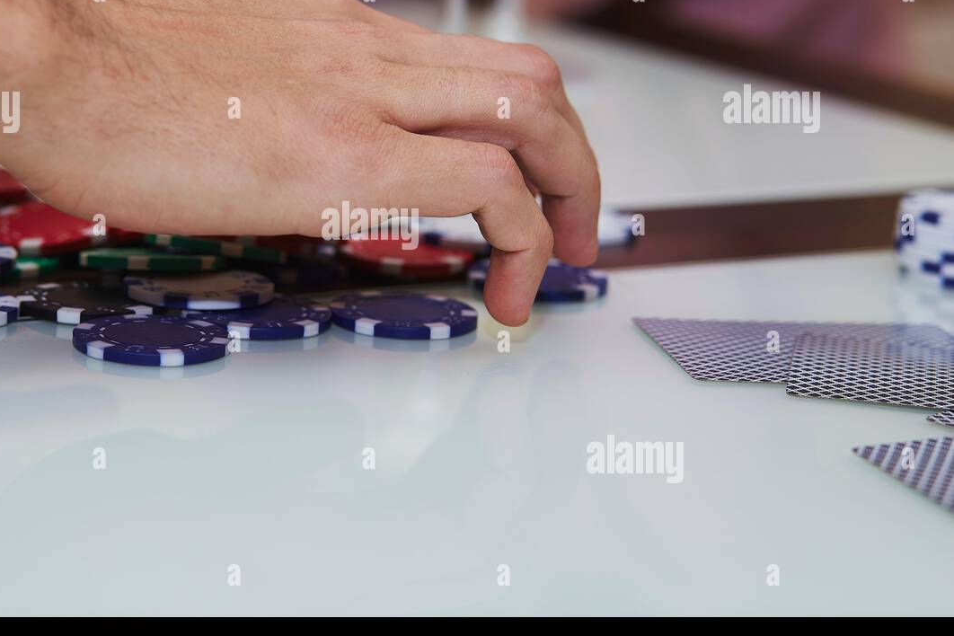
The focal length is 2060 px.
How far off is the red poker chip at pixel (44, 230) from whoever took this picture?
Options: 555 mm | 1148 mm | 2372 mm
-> 555 mm
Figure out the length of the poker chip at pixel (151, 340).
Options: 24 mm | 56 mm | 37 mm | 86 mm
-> 37 mm
